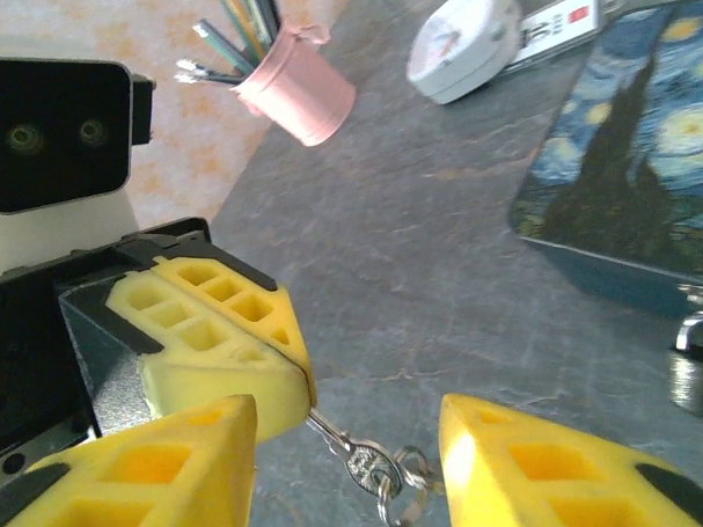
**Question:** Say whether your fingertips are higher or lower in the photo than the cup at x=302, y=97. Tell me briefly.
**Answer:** The fingertips are lower in the photo.

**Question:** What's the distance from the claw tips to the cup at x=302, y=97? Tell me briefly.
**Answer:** It measures 44.7 cm.

